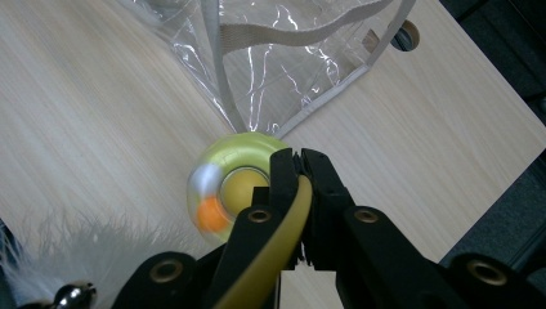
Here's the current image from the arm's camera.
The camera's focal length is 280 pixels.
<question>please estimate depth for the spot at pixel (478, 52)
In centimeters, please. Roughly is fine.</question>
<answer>Approximately 40cm.</answer>
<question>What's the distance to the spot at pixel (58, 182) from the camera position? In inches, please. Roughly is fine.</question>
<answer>Approximately 12in.</answer>
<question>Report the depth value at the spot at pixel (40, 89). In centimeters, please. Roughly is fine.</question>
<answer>Approximately 31cm.</answer>
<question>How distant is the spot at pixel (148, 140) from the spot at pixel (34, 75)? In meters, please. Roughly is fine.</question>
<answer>Approximately 0.15m.</answer>
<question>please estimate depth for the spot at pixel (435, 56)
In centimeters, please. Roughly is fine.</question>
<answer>Approximately 39cm.</answer>
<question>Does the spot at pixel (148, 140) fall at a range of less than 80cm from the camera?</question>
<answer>Yes.</answer>
